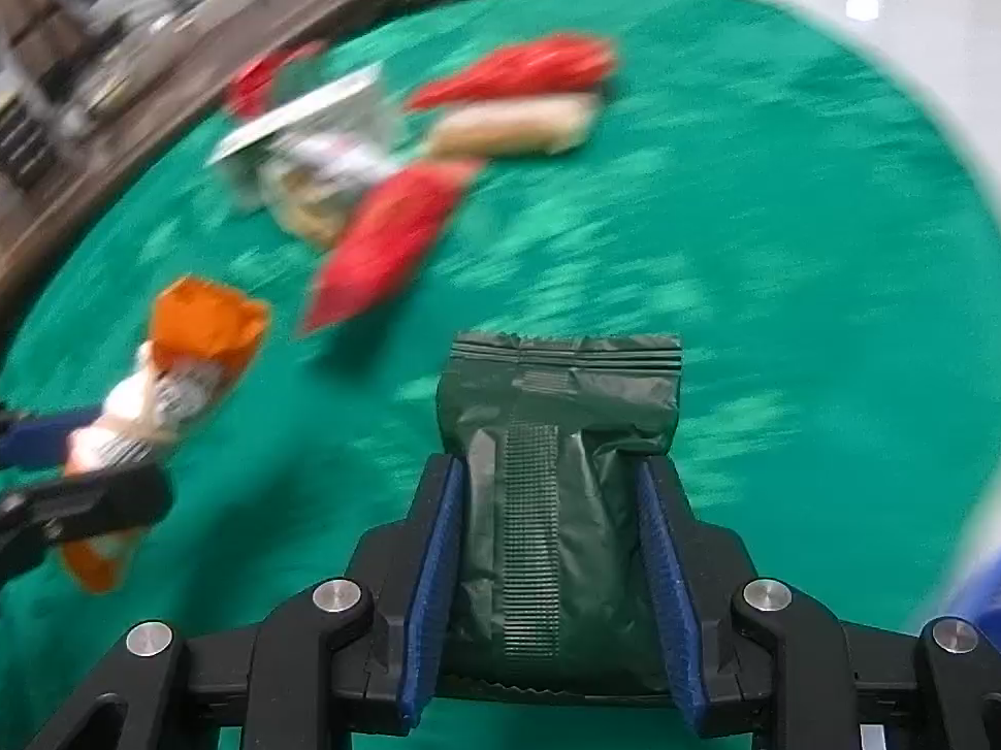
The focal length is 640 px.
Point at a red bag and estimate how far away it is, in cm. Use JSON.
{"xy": [386, 249], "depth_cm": 25.8}
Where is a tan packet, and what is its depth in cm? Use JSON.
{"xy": [520, 125], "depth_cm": 30.6}
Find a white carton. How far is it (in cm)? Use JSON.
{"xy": [303, 115], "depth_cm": 34.7}
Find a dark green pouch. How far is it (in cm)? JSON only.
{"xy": [553, 476], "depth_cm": 11.4}
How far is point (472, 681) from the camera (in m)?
0.097
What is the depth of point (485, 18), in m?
0.489
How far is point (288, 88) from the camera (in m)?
0.444
